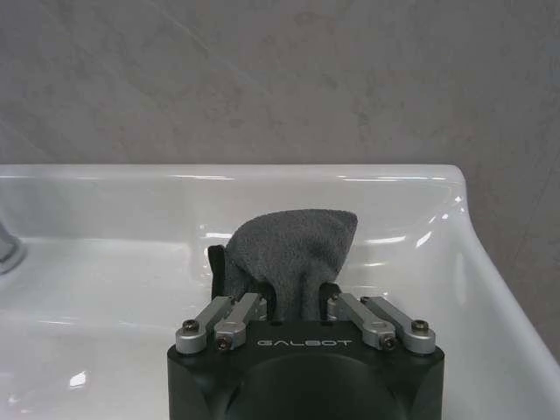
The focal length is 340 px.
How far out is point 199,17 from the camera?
0.798ft

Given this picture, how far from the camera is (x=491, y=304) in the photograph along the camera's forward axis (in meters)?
0.199

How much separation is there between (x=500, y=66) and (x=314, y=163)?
15.2cm

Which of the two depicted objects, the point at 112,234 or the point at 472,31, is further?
the point at 112,234

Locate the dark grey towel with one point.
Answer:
(293, 249)

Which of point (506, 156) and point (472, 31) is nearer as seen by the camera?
point (472, 31)

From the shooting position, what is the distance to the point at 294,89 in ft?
0.870

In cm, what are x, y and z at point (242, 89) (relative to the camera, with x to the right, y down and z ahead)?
(-2.6, -9.6, 26.9)

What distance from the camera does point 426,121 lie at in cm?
26.8

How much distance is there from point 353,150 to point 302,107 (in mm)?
57

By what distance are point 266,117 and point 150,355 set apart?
20.0 cm

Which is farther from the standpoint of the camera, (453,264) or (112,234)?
(112,234)

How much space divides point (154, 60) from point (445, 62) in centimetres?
21.8

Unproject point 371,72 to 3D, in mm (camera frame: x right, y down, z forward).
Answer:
(71, -104, 253)

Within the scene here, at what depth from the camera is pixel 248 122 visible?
28.3 centimetres

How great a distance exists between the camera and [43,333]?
10.12 inches

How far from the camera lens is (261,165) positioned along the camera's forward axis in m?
0.295

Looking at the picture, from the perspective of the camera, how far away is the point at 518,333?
6.98 inches
